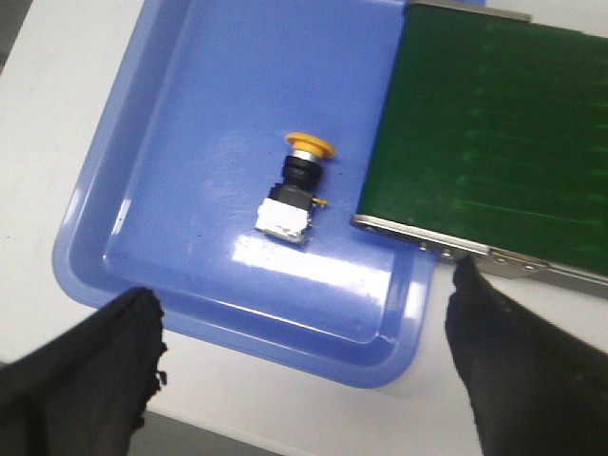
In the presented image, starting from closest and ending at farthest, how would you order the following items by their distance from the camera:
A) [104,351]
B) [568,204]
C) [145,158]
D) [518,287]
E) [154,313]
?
1. [104,351]
2. [154,313]
3. [568,204]
4. [518,287]
5. [145,158]

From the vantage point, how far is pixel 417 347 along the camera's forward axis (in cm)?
29.9

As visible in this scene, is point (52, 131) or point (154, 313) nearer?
point (154, 313)

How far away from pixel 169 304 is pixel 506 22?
29.5cm

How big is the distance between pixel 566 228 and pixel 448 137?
8.5 cm

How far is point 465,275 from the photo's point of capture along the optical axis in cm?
11.1

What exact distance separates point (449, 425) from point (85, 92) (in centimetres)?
37.8

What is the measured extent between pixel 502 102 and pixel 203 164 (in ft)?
0.722

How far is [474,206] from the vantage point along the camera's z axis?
0.914 ft

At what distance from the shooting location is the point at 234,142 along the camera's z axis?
373 mm

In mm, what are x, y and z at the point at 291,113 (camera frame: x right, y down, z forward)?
(-11, -75, 374)

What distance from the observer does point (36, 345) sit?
13.61 inches

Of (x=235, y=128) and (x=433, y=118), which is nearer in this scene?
(x=433, y=118)

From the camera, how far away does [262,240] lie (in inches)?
13.83

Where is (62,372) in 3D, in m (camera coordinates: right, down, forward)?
(-0.036, 0.025, 0.070)

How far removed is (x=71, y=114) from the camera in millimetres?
391

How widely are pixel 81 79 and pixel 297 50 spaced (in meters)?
0.185

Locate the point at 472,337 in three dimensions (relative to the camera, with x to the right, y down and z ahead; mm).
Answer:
(37, 29, 103)

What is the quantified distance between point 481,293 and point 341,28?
332mm

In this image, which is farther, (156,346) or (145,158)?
(145,158)

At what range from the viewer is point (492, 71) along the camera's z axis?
0.299 metres

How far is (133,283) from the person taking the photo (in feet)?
1.145

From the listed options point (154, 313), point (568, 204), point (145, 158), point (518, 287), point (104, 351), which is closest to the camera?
point (104, 351)
